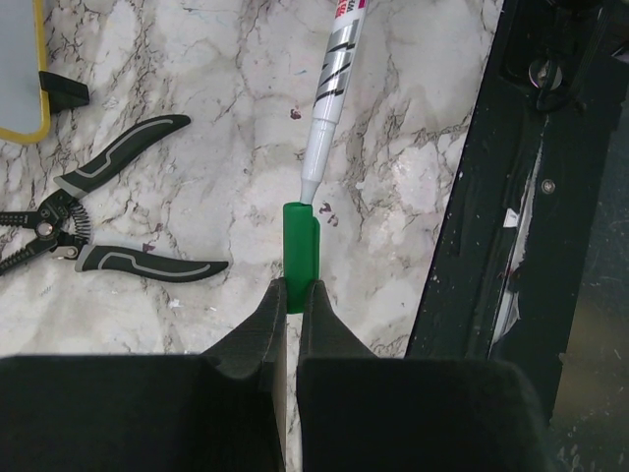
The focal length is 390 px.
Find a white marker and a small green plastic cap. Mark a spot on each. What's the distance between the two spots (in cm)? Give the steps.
White marker: at (332, 107), depth ≈ 12.7 cm
Small green plastic cap: at (302, 230), depth ≈ 14.0 cm
Difference in the image plane ≈ 4.2 cm
Depth difference = 14.0 − 12.7 = 1.3 cm
Straight-line distance = √(difference in the image plane² + depth difference²) = √(4.2² + 1.3²) = 4.4 cm
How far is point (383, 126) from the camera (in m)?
0.314
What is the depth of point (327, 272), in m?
0.295
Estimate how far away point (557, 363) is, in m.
0.304
